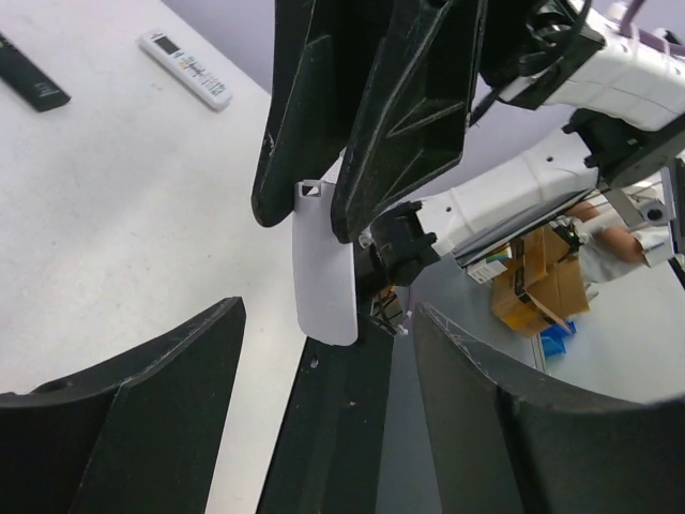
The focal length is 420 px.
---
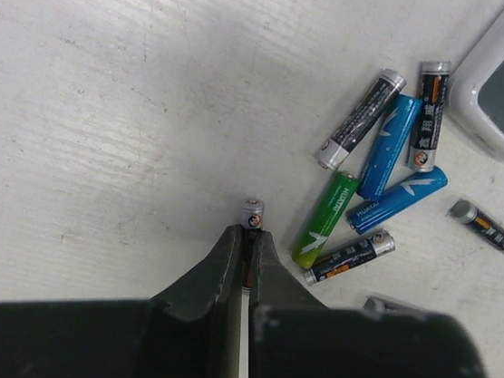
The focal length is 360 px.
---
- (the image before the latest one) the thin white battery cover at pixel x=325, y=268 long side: 6.1 cm
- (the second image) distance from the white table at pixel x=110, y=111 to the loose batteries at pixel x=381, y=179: 10.6 cm
